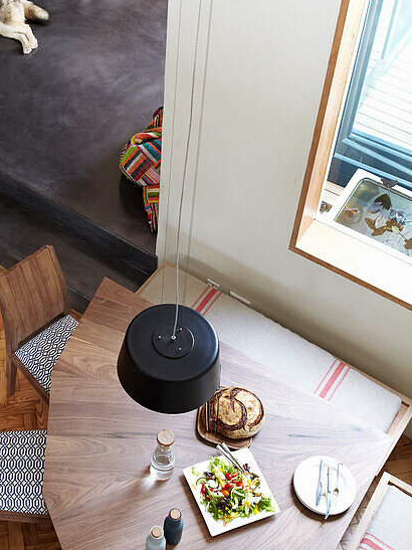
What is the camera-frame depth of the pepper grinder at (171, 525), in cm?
336.3
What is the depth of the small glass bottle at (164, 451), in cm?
357.6
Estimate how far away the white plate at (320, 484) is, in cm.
356.2
